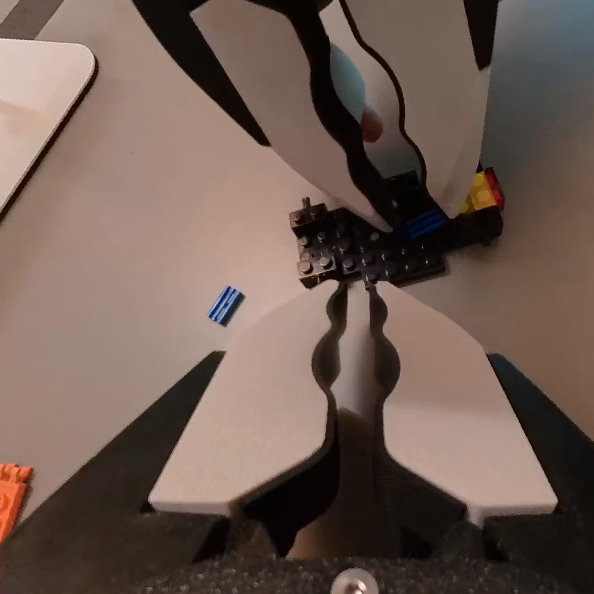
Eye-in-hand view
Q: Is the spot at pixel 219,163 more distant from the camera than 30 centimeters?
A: nope
